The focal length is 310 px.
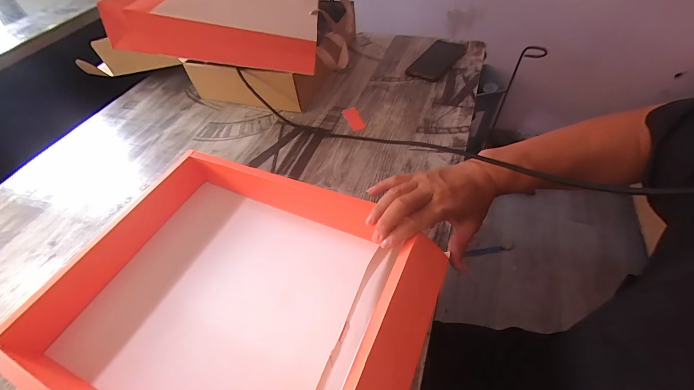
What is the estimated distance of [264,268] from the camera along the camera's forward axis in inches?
16.62

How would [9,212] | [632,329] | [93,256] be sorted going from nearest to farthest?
1. [632,329]
2. [93,256]
3. [9,212]

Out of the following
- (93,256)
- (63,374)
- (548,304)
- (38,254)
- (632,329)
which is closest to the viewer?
(632,329)

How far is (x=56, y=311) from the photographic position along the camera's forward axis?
14.72 inches

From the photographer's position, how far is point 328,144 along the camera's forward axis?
0.564 meters

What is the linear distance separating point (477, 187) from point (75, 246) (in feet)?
1.924

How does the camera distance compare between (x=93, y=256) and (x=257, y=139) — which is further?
(x=257, y=139)

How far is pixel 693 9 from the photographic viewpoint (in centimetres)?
101.5

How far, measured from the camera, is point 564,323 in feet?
3.276

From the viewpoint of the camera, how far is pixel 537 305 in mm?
1046

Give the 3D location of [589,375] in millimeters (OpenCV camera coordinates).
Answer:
(242, 180, 305)

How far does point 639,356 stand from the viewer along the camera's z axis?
280 mm

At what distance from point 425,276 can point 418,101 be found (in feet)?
1.294

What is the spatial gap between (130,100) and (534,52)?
1.182 meters

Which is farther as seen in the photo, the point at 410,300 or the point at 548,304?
the point at 548,304

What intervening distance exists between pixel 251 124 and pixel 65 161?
364 mm

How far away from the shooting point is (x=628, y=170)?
35.8 cm

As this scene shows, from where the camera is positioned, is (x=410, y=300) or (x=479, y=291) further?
(x=479, y=291)

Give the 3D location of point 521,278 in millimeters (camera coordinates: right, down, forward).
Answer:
(637, 304, 1117)

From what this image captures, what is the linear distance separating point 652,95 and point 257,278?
65.97 inches

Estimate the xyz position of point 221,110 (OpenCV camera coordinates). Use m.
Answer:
(-0.271, -0.183, 0.659)

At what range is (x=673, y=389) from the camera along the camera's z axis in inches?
10.37

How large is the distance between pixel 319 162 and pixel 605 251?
1247 millimetres
